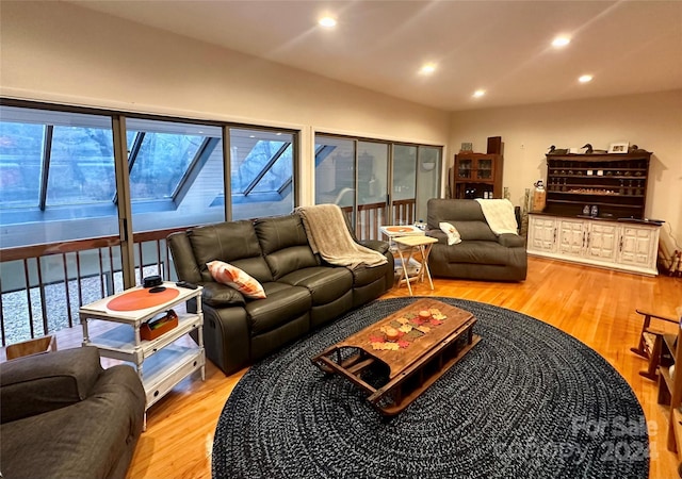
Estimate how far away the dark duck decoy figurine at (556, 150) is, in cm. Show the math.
Endpoints: (547, 150), (569, 150)
Physical size ≈ 35.2 cm
Size in pixels = 569 - 547 = 22 px
Focal length ≈ 370 px
Depth = focal length * physical size / size in pixels = 370 * 35.2 / 22 = 592.0 cm
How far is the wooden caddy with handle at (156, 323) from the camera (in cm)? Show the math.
Endpoints: (140, 335), (177, 315)
Physical size ≈ 26.6 cm
Size in pixels = sqrt((177 - 140)^2 + (335 - 315)^2) = 42 px
Depth = focal length * physical size / size in pixels = 370 * 26.6 / 42 = 234.3 cm
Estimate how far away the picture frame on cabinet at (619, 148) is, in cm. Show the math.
Endpoints: (608, 148), (628, 147)
Physical size ≈ 30.5 cm
Size in pixels = sqrt((628 - 608)^2 + (148 - 147)^2) = 20 px
Depth = focal length * physical size / size in pixels = 370 * 30.5 / 20 = 564.2 cm
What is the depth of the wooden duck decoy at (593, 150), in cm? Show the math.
Endpoints: (581, 148), (607, 150)
Physical size ≈ 40.3 cm
Size in pixels = sqrt((607 - 581)^2 + (150 - 148)^2) = 26 px
Depth = focal length * physical size / size in pixels = 370 * 40.3 / 26 = 573.5 cm
